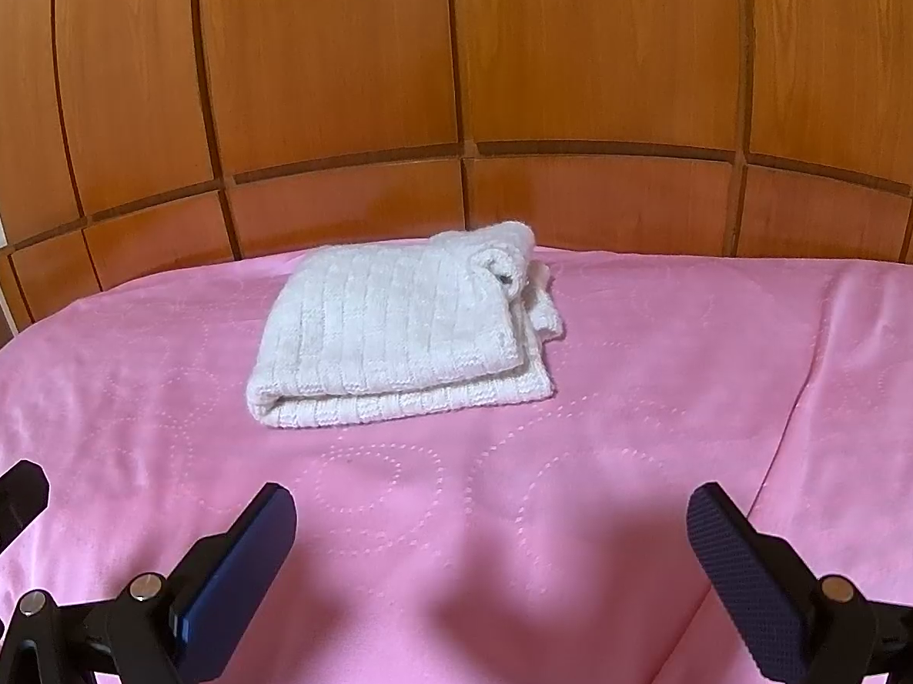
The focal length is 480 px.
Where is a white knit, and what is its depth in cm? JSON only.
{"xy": [376, 332], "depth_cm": 38.4}
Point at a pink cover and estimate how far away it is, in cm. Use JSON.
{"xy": [491, 635], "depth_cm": 21.7}
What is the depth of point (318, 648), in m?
0.210
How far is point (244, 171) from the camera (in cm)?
64.3
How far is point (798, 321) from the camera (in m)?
0.454
